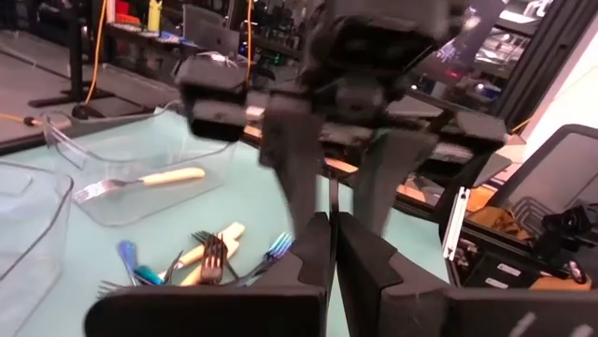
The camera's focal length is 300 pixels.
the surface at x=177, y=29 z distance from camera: 2566 mm
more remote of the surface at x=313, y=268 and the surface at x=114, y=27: the surface at x=114, y=27
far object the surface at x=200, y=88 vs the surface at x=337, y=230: the surface at x=200, y=88
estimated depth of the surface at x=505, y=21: 3181 mm
